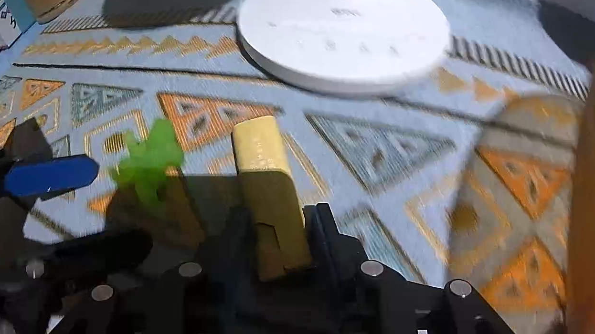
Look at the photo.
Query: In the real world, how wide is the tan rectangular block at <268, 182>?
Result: ~2.3 centimetres
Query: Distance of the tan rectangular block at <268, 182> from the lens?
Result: ~12.8 centimetres
